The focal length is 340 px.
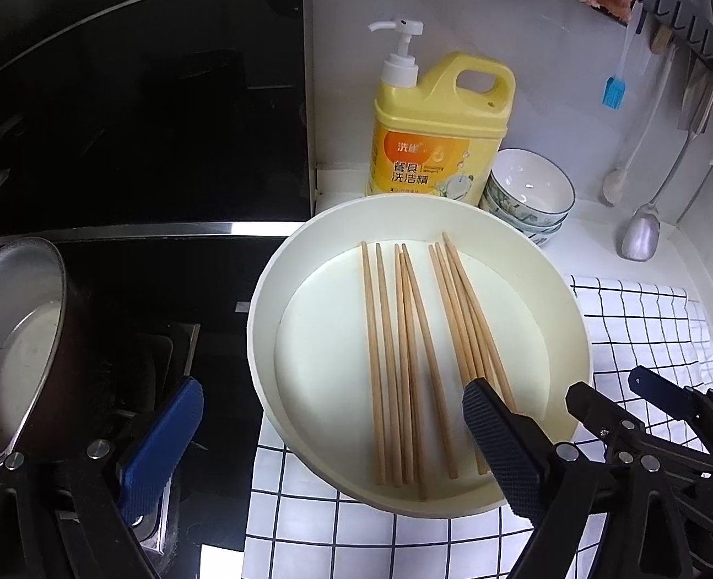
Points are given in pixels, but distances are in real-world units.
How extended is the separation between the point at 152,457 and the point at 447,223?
336mm

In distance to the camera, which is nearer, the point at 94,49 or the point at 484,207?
the point at 94,49

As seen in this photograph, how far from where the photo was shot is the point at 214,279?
353 mm

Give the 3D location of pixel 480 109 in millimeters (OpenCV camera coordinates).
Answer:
(123, -173, 278)

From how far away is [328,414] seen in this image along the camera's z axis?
255 millimetres

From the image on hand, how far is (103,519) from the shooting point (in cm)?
4.0

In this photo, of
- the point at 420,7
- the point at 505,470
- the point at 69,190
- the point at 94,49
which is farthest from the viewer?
the point at 69,190

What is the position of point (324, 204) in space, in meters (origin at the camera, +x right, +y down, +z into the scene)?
(-0.041, -0.111, 0.429)

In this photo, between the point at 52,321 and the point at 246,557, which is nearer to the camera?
the point at 246,557

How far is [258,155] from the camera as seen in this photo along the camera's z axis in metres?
0.318

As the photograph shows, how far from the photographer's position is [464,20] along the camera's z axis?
0.264 m

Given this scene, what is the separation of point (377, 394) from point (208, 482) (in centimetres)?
16.3

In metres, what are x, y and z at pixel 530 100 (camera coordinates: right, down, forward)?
(0.223, -0.235, 0.336)

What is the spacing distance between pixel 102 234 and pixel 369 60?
0.424m

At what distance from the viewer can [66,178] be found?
0.989ft

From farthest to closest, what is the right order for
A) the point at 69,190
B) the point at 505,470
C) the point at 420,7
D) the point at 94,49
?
the point at 69,190
the point at 420,7
the point at 94,49
the point at 505,470

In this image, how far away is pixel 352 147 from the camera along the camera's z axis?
0.406 meters

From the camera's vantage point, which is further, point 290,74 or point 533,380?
point 533,380

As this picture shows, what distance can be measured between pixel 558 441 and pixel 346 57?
0.417 m

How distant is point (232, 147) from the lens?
309 mm

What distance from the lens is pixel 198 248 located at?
37.5 cm

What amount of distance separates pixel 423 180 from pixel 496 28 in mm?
206

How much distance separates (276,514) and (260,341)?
0.461 ft
